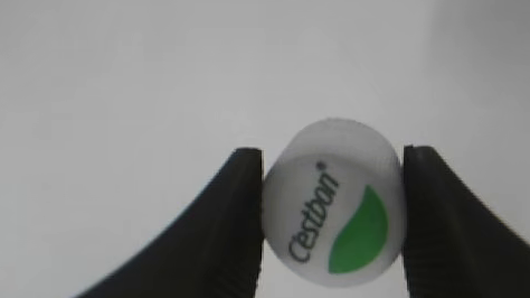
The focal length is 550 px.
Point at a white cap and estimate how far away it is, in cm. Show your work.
Pixel: (333, 217)
Edges: (334, 119), (334, 286)
Size in the image = 286 − 119 = 167 px
Physical size ≈ 3.4 cm
Depth = focal length × physical size / size in the image = 550 × 3.4 / 167 = 11.2 cm
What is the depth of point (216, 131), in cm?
18.3
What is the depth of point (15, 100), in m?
0.180
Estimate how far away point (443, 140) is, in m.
0.184
